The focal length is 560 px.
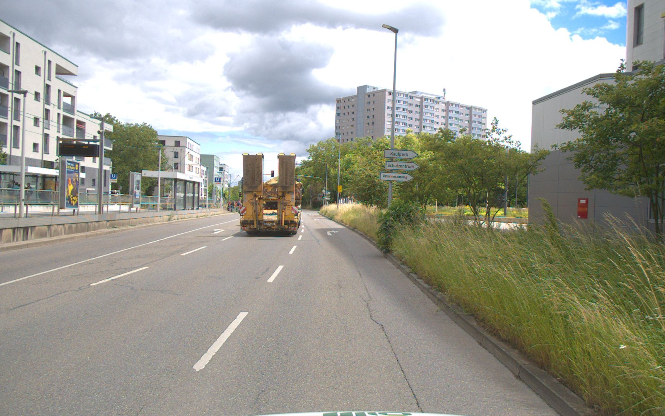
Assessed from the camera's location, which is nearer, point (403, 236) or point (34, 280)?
point (34, 280)

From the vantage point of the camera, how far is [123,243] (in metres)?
20.3

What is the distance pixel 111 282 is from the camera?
35.1ft

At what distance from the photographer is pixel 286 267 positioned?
1357 centimetres

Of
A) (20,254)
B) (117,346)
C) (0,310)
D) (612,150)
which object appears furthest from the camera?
(20,254)

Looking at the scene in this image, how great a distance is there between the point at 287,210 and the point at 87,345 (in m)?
18.1

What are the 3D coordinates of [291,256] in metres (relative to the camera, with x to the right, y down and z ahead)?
(-1.36, 1.45, 16.48)

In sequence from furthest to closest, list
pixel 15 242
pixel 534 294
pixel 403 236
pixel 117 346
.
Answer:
pixel 15 242 → pixel 403 236 → pixel 117 346 → pixel 534 294

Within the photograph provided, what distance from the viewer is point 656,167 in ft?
33.0

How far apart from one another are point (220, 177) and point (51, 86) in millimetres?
24607

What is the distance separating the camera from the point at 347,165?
221 feet

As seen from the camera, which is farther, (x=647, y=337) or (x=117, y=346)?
(x=117, y=346)

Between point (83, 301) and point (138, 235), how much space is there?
677 inches

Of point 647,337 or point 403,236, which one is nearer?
point 647,337

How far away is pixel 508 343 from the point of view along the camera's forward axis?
5842mm

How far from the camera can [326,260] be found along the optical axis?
608 inches

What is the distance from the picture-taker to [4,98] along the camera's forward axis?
5932cm

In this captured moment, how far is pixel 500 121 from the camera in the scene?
18.0m

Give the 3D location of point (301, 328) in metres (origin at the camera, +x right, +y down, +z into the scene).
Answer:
(-0.45, 1.47, 6.99)

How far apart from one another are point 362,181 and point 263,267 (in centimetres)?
4335

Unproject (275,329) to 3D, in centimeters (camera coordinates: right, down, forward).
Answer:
(-78, 148, 697)

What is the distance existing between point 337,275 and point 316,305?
368 cm

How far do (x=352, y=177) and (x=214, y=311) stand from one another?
4999cm
